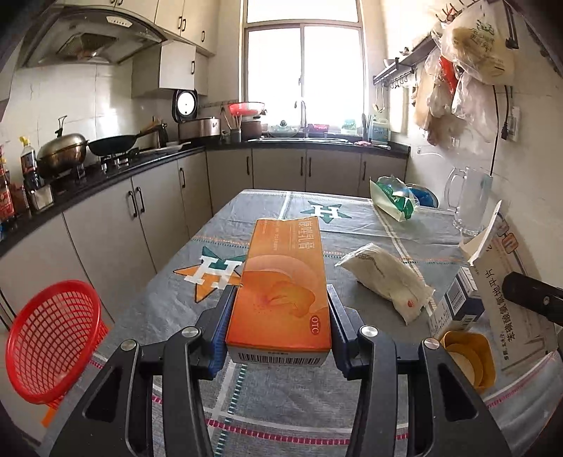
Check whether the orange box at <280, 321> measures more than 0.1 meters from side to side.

No.

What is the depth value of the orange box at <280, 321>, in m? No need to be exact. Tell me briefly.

The z-distance from the camera to the orange box at <280, 321> is 0.09 meters.

